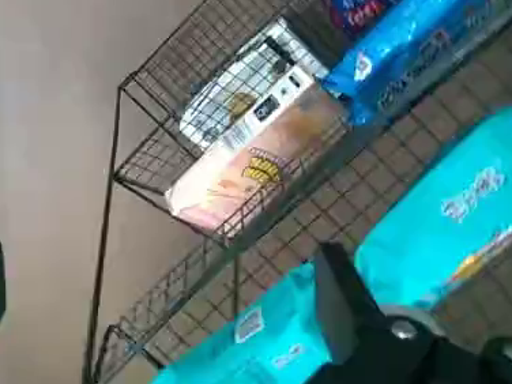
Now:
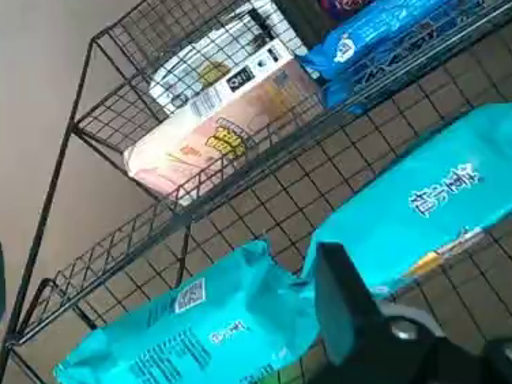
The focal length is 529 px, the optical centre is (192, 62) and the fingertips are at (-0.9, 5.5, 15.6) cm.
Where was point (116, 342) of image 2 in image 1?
[184, 379]
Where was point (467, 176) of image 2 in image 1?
[493, 179]
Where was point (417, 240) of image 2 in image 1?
[454, 245]
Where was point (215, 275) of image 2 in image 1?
[270, 302]
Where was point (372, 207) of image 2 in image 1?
[407, 219]
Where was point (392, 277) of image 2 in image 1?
[438, 284]
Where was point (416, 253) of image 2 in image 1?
[455, 259]
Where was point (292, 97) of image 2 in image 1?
[318, 120]
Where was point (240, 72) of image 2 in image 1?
[265, 102]
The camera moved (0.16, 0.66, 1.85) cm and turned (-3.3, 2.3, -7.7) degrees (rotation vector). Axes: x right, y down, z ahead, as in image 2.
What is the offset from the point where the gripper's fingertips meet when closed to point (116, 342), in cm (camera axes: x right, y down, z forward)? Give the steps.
Match in image 1: (184, 379)
Lens distortion: small
Without the rotation = (184, 379) rotated by (3.3, -2.3, 7.7) degrees = (124, 335)
Disparity in x = 124 − 116 = 8 px, too small to triangulate
Estimated depth ≈ 24.4 cm
Right of the camera ≈ -3.5 cm
Down from the camera ≈ 13.1 cm
Offset = (right, down, depth) − fingertips = (-3.5, 13.1, 24.4) − (-0.9, 5.5, 15.6) = (-2.6, 7.6, 8.8) cm
Would the fingertips close on that exact spot? no
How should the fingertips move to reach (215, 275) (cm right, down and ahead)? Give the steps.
Match in image 1: (270, 302)
Lens distortion: small
Without the rotation = (270, 302) rotated by (3.3, -2.3, 7.7) degrees = (217, 272)
Disparity in y = 272 − 275 = -3 px, too small to triangulate
Estimated depth ≈ 24.3 cm
Right of the camera = (x − centre x) × depth / focal length = (215 − 192) × 24.3 / 529 = 1.1 cm
Down from the camera = (y − centre y) × depth / focal length = (275 − 62) × 24.3 / 529 = 9.8 cm
Offset = (right, down, depth) − fingertips = (1.1, 9.8, 24.3) − (-0.9, 5.5, 15.6) = (2.0, 4.3, 8.7) cm
Would the fingertips close on that exact spot? no
